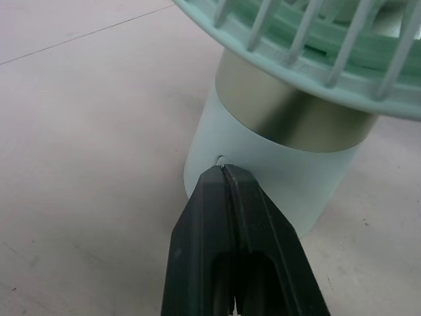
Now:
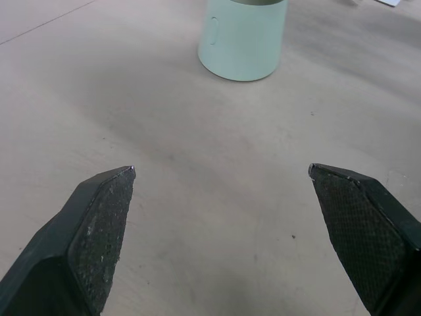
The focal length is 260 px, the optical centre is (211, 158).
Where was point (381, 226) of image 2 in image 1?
on the gripper
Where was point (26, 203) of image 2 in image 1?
out of view
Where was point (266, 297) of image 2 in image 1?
out of view
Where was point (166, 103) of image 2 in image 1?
[135, 214]
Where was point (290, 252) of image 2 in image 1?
out of view
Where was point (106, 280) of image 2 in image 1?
on the gripper
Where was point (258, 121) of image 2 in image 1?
hidden
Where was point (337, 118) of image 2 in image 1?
[407, 233]
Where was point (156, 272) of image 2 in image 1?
out of view
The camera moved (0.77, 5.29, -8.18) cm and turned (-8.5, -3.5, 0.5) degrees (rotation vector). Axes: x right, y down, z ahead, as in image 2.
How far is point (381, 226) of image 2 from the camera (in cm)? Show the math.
Same point in image 1: it moves with the camera, so can't triangulate
Depth by eye ≈ 6.4 cm
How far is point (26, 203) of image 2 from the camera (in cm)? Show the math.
Same point in image 1: out of view, so can't triangulate
Depth by eye ≈ 15.4 cm
